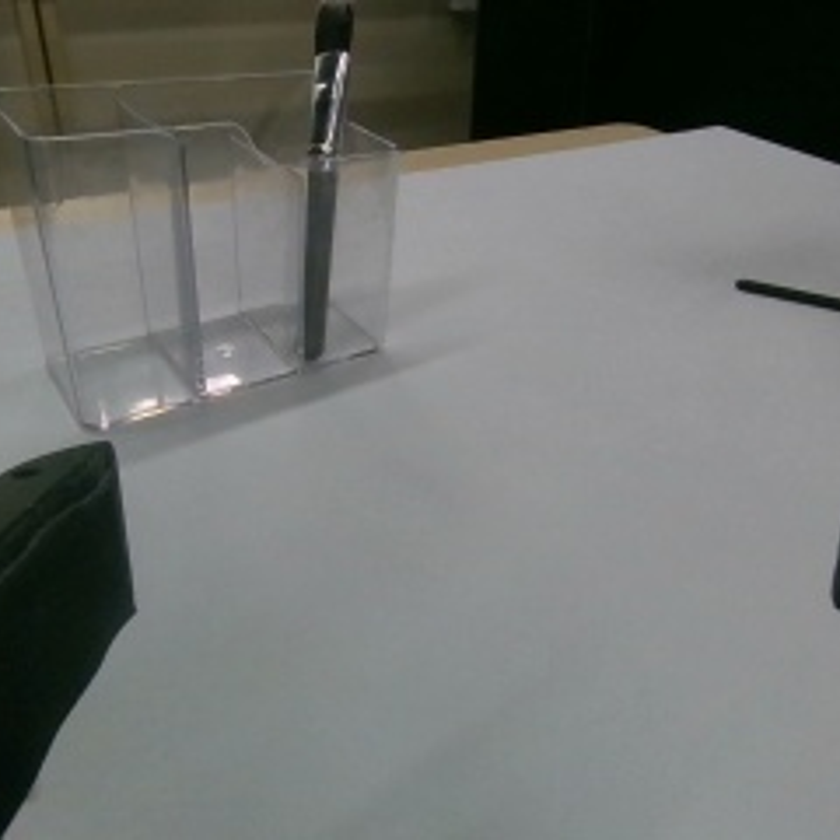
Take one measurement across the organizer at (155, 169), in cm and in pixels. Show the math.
Actual span ≈ 11.3 cm
Opposite edges: (181, 83), (251, 386)
Apparent span = √((251 − 181)² + (386 − 83)²) = 311 px
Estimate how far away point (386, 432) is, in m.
0.280
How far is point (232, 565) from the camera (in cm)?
22.2
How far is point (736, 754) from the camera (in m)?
0.184
